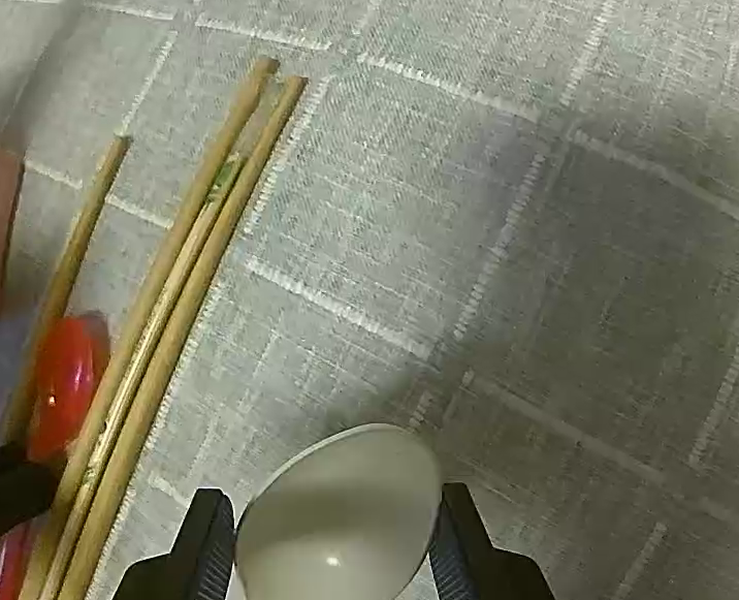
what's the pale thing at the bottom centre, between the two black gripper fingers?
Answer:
a white spoon, by the look of it
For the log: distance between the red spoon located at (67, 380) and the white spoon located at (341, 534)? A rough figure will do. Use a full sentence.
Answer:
The Euclidean distance from the red spoon located at (67, 380) to the white spoon located at (341, 534) measures 13 cm.
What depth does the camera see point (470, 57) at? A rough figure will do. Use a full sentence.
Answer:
The camera depth at point (470, 57) is 18 cm.
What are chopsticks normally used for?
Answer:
They're used in pairs to pick up and eat food.
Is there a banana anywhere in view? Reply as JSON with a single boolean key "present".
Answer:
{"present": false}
